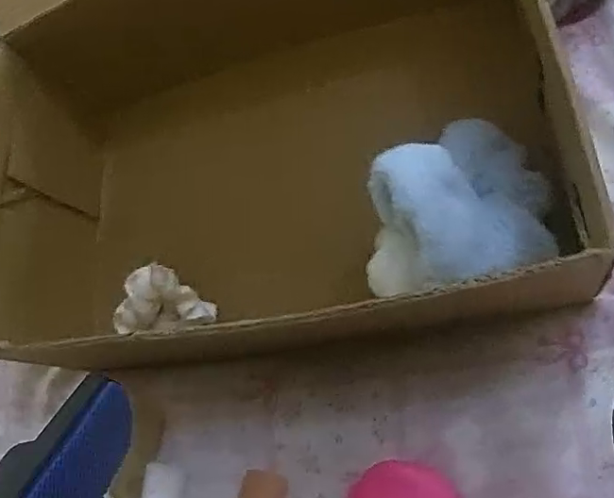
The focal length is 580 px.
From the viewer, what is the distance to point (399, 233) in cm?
22.3

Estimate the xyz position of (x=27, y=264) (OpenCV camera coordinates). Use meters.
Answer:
(-0.157, 0.010, 0.300)

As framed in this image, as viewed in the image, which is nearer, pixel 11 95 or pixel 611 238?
pixel 611 238

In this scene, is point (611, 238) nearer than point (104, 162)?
Yes

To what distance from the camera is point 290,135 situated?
0.317 metres

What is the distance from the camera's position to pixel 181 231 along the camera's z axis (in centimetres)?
32.9

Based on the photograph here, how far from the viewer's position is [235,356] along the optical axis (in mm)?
263

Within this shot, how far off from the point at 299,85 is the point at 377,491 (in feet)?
0.740

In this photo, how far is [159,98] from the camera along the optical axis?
369mm

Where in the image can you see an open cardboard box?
(287, 320)

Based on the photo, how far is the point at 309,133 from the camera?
31.3 centimetres

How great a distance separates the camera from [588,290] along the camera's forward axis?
0.641 feet

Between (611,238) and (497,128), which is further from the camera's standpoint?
(497,128)

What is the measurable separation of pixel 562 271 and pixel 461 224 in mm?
40

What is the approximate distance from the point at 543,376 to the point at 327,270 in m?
0.116

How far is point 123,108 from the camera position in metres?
0.380

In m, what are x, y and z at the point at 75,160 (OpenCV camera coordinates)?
(-0.149, -0.054, 0.348)

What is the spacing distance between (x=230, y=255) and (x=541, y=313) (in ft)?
0.533
